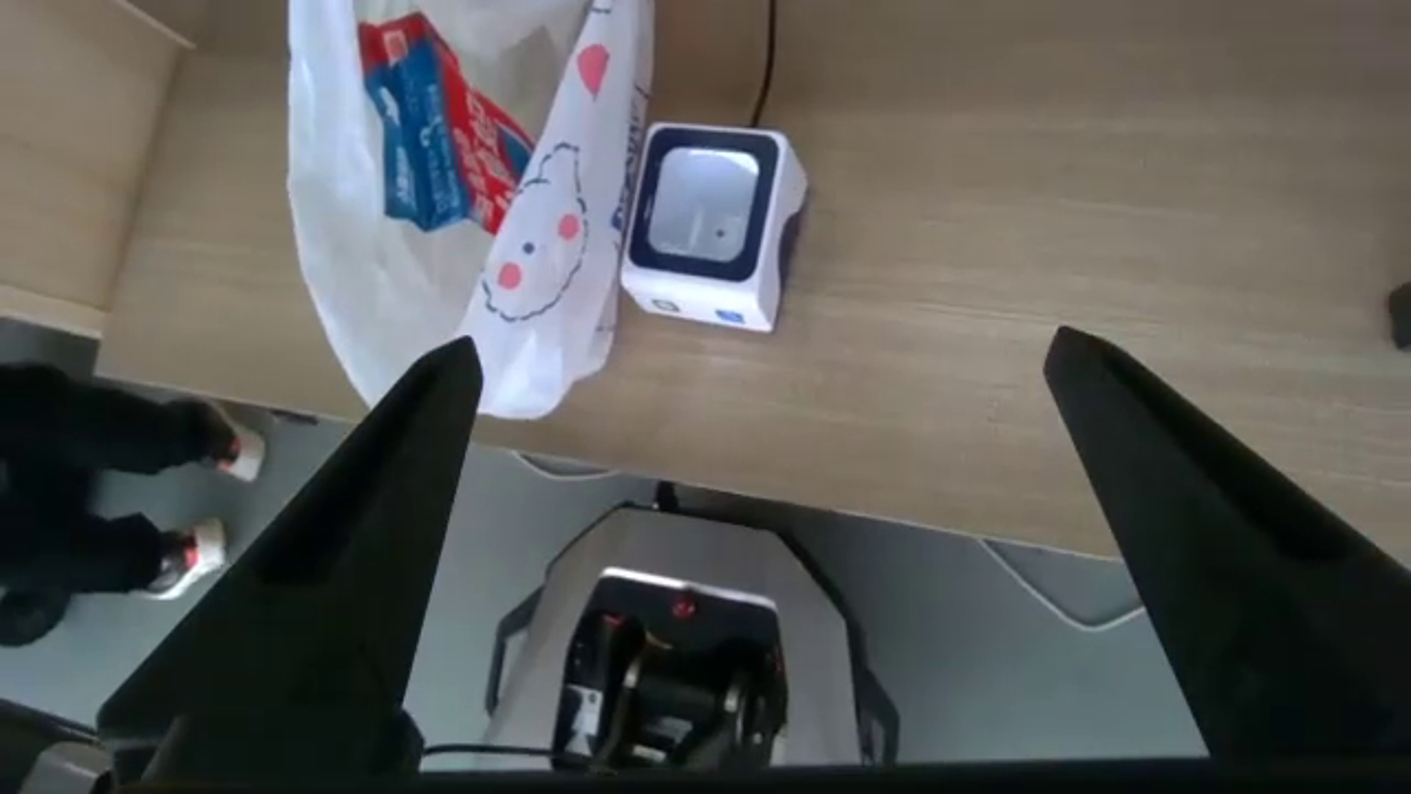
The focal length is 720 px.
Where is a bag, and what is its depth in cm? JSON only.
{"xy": [464, 109], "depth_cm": 44.4}
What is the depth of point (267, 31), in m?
0.664
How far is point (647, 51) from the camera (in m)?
0.473
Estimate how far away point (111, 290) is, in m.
0.659
